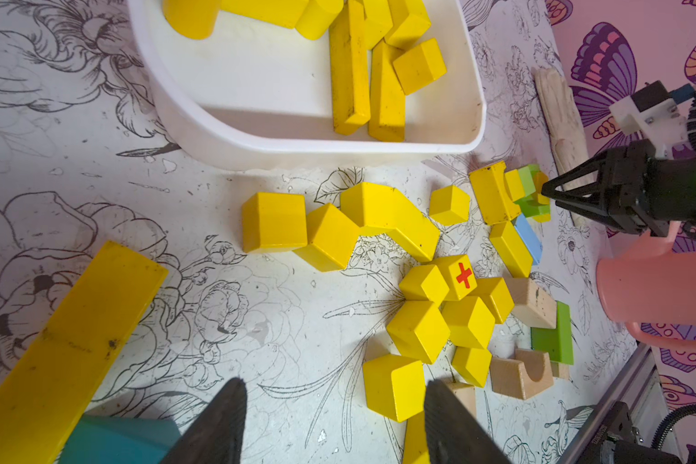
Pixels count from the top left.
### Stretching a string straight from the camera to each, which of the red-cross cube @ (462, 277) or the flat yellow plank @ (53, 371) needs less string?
the flat yellow plank

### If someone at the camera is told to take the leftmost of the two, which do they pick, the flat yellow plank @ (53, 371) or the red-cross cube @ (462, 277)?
the flat yellow plank

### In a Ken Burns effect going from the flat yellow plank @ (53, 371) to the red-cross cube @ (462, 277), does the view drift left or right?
right

